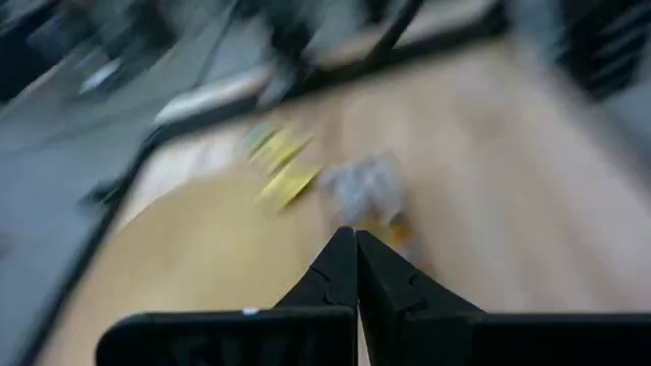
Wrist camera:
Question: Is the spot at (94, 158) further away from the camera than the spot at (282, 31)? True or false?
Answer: true

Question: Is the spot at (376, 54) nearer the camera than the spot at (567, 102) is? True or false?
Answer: false

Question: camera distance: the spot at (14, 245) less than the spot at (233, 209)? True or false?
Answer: false

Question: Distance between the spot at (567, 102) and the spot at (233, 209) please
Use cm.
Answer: approx. 46.6 centimetres

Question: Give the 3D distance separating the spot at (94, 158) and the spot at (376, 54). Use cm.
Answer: approx. 302.3 centimetres

